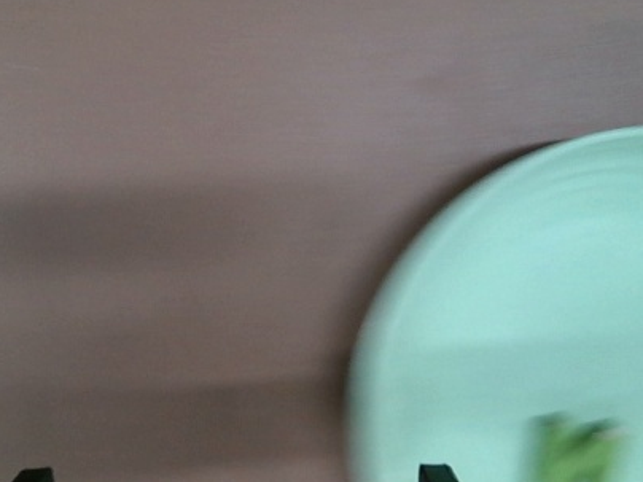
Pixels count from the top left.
Estimate the camera's range to pixel (589,242). In centimeters, please. Roughly is fine.
23cm
Where along the depth axis is pixel (530,396), counting from the camera in centimeters? Roughly is fine.
24cm
What's the camera depth reading for pixel (352,194) in centimeters? Roughly is fine.
23cm
How far is it from pixel (530,396) over to pixel (589,242) in centimeters? Roughly is fine.
6cm
Can you measure pixel (449,439) to pixel (204,85) in centimeters? Roughly is fine.
16cm
